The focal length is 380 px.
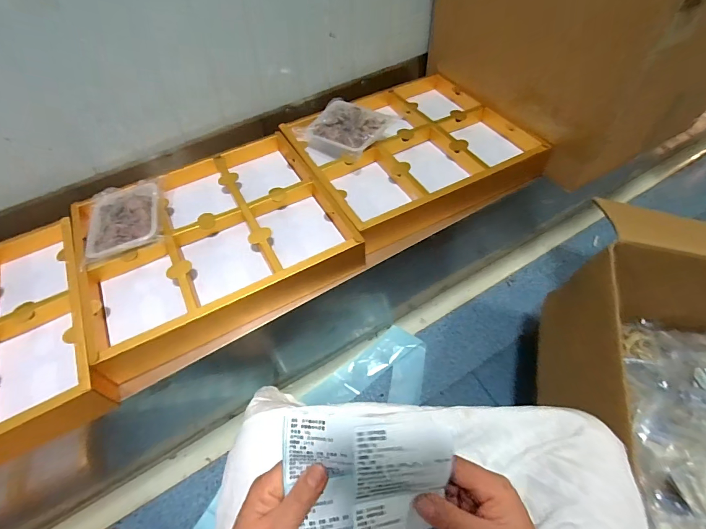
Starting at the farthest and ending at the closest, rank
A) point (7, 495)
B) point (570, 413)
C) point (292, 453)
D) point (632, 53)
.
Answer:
1. point (7, 495)
2. point (632, 53)
3. point (570, 413)
4. point (292, 453)

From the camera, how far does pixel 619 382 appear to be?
56.0 centimetres

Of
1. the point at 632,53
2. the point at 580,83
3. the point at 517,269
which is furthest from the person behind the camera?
the point at 517,269

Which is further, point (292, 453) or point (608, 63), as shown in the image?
point (608, 63)

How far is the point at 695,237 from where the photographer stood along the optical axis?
0.920 meters

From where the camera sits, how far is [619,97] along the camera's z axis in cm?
67.0

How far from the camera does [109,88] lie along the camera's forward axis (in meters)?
0.702

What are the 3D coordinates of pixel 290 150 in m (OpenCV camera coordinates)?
(-0.136, -0.245, 0.804)

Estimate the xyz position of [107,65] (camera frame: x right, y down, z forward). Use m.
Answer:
(-0.454, -0.368, 0.678)

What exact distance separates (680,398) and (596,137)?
0.506 meters

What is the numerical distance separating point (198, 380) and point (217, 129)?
589 millimetres

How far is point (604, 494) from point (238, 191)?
28.78 inches

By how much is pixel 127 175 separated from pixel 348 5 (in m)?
0.600

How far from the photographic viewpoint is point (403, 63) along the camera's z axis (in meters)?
0.995

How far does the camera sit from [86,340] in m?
0.554

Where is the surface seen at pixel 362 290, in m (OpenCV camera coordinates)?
(0.021, 0.065, 0.941)

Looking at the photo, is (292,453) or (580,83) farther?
(580,83)

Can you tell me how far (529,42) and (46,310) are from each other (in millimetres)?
1008

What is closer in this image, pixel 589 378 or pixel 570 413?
pixel 570 413

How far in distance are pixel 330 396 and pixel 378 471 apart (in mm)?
663

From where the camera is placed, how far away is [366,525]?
0.976ft

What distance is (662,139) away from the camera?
3.057ft

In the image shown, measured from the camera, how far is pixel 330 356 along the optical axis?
958mm
